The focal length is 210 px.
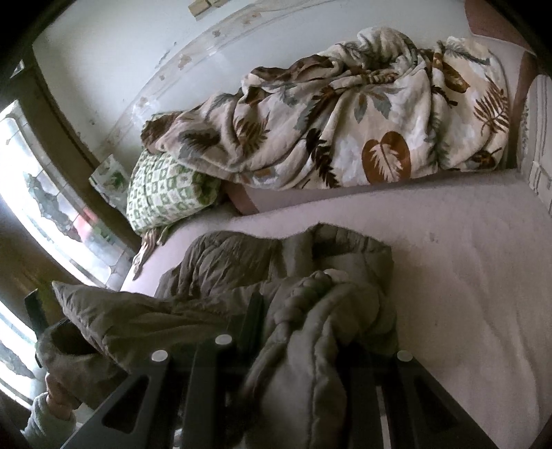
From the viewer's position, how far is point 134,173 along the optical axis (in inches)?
28.01

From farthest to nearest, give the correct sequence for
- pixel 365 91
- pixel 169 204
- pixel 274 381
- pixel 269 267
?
pixel 169 204 > pixel 365 91 > pixel 269 267 > pixel 274 381

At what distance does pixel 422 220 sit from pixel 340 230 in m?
0.183

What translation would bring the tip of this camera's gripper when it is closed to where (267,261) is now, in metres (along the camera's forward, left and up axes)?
(0.169, 0.017, 0.010)

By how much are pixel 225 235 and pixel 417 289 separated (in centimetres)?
31.8

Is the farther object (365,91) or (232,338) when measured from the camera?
(365,91)

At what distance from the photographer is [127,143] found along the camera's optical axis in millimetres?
838

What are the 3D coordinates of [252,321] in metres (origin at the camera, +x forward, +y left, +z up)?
(0.097, 0.013, -0.038)

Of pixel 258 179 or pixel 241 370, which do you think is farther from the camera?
pixel 258 179

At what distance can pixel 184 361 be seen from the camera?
0.072m

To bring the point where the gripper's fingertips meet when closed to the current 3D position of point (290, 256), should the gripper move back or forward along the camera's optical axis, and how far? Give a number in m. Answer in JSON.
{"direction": "forward", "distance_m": 0.164}

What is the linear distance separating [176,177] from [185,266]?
32.6 cm

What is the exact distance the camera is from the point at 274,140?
0.460 meters

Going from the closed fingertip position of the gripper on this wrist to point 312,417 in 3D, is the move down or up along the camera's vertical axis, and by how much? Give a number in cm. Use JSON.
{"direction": "down", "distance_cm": 2.0}

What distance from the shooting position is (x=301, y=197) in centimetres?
53.4

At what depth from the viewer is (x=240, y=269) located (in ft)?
0.943

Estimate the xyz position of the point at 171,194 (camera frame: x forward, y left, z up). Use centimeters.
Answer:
(53.9, 30.6, 13.6)

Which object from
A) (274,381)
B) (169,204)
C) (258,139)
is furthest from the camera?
(169,204)

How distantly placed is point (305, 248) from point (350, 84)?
1.290 ft

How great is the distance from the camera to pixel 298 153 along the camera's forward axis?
0.446 meters

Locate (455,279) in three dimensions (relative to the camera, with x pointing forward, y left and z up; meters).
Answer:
(0.243, -0.274, -0.058)

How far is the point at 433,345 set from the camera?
208mm

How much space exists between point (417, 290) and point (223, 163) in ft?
1.638

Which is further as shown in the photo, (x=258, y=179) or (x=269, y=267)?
(x=258, y=179)

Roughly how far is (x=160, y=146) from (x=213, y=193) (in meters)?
0.241

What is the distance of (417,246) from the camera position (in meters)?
0.314

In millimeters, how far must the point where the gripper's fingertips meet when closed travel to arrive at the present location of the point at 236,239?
209
